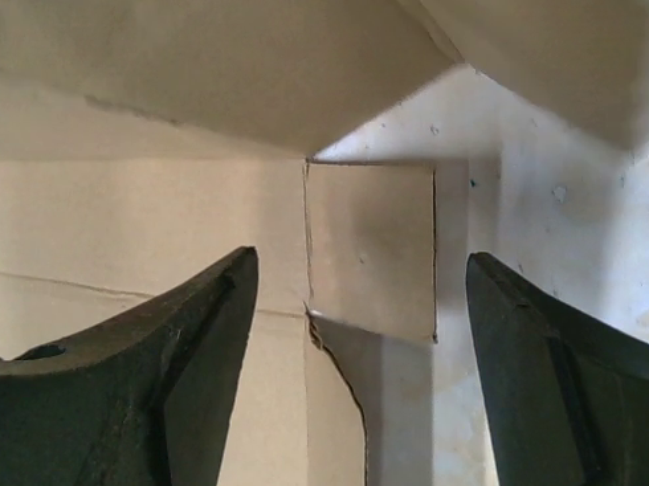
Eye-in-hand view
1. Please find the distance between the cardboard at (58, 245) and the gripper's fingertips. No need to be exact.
18 cm
